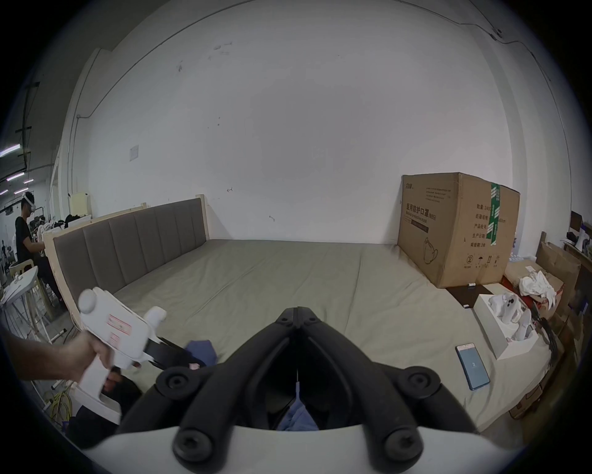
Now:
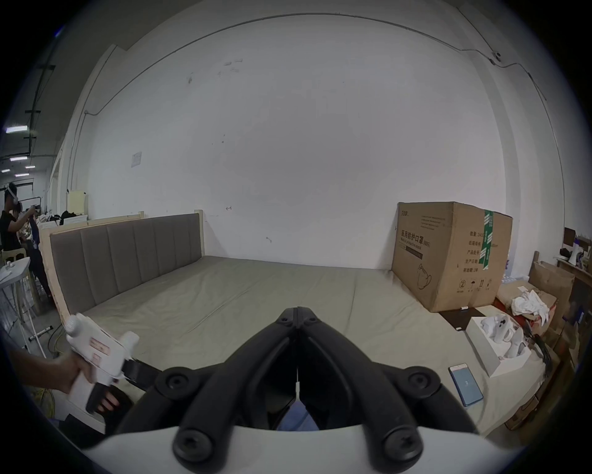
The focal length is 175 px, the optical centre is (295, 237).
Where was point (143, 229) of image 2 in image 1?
[145, 219]
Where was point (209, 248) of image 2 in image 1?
[213, 232]
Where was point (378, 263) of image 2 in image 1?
[383, 238]
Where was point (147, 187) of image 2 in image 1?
[147, 179]
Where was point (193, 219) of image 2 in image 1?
[195, 204]
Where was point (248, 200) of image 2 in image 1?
[248, 180]
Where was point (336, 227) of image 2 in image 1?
[339, 202]
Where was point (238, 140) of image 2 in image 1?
[234, 121]
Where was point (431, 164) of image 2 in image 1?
[435, 136]
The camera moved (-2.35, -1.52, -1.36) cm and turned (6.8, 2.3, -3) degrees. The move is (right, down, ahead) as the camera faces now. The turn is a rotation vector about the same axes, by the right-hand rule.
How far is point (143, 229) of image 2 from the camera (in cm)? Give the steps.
Match in image 1: (145, 219)
Lens distortion: too large to triangulate
Depth ≈ 73.4 cm
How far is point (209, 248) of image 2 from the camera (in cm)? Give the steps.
Match in image 1: (213, 232)
Lens distortion: too large to triangulate
Depth ≈ 136.8 cm
